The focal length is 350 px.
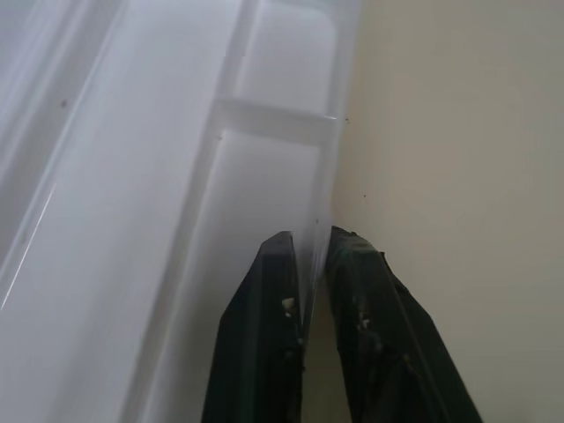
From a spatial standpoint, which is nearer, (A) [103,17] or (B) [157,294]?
(B) [157,294]

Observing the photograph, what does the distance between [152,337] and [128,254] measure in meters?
0.03

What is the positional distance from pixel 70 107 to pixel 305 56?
0.272 feet

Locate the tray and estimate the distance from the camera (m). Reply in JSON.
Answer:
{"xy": [177, 219], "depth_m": 0.106}

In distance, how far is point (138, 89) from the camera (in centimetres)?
11.9

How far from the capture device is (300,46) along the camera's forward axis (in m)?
0.13

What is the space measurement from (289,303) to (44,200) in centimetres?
8.7

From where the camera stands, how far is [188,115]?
4.61 inches

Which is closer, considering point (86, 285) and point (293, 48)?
point (86, 285)

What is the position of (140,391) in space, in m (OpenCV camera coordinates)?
(-0.037, 0.047, 0.090)

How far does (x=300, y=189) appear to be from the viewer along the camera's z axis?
11.0 centimetres

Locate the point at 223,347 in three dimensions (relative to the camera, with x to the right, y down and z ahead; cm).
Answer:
(-1.1, 2.5, 6.5)

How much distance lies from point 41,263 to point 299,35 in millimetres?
115

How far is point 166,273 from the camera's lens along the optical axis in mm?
100

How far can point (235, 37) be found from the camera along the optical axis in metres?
0.13

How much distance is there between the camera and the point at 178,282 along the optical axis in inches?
3.91

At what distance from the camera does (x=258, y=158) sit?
4.45 inches
